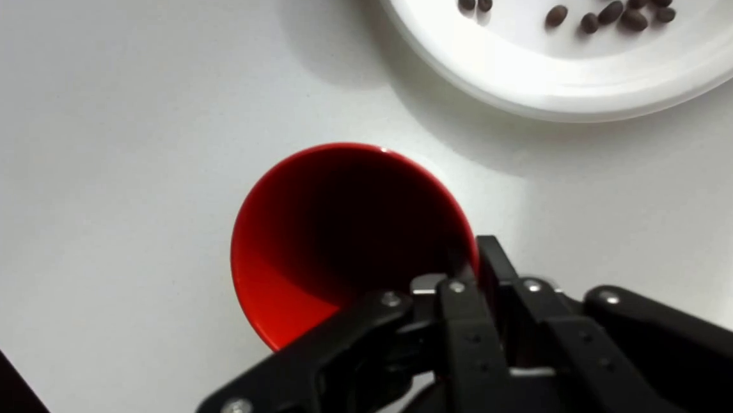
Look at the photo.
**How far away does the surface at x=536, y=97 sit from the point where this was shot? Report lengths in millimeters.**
219mm

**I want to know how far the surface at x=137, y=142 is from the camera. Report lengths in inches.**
11in

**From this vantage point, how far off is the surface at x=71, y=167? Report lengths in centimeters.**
30cm

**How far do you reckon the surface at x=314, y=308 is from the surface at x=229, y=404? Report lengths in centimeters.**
12cm

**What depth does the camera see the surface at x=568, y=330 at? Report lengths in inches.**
4in

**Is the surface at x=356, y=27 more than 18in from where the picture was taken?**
no

